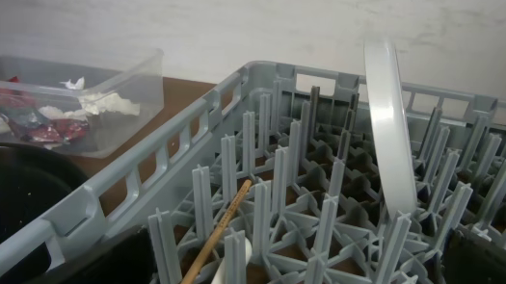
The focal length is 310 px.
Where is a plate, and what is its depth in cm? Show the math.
Position in the image: (388, 129)
Edges: (372, 129), (407, 124)
Apparent span = √((407 − 372)² + (129 − 124)²) = 35 px
True span ≈ 2.7 cm
Distance = focal length × true span / apparent span = 310 × 2.7 / 35 = 23.9 cm
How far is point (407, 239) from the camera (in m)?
0.301
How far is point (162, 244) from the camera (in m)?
0.214
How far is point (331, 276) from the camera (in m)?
0.265
